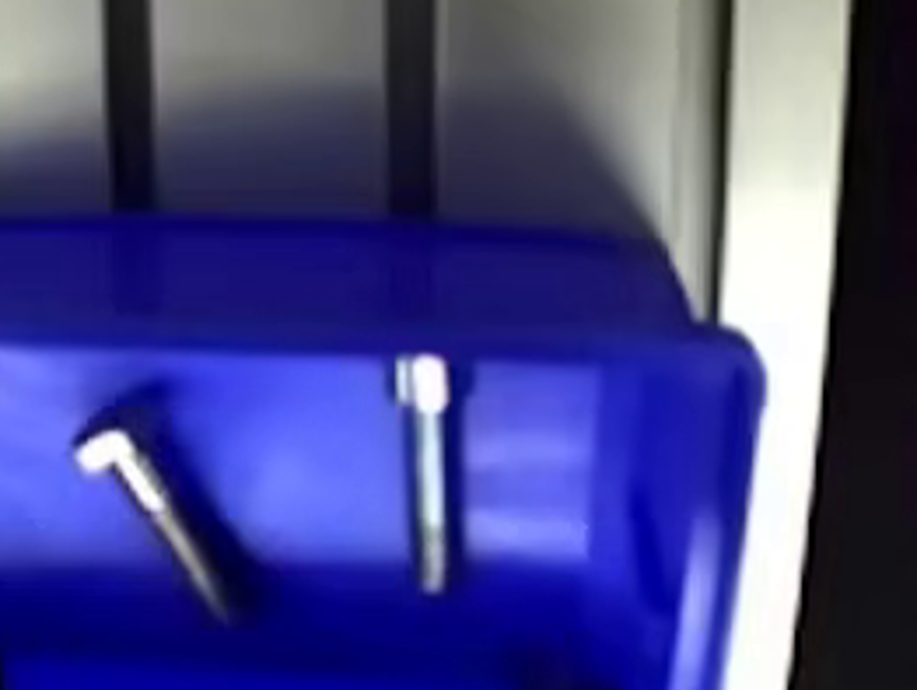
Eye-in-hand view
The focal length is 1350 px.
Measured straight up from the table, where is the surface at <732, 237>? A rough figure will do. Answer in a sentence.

It's 0 millimetres up.

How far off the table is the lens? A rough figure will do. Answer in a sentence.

The camera is at 231 millimetres.

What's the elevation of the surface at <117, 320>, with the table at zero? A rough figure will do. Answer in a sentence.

It's 72 millimetres up.

